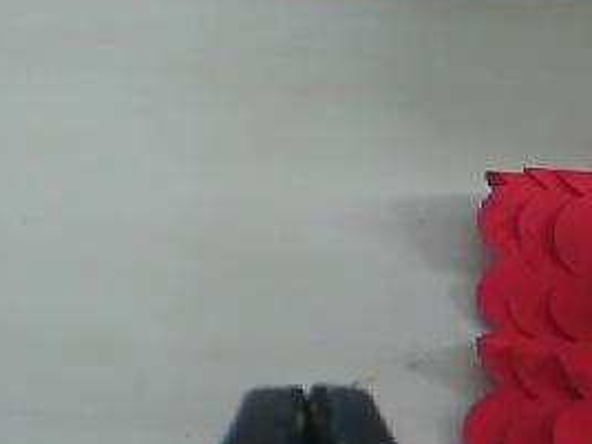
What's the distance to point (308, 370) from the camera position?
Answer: 38.4 cm
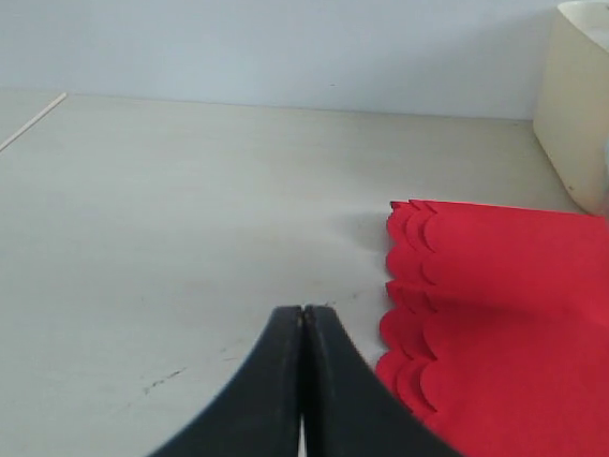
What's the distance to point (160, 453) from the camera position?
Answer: 6.5 cm
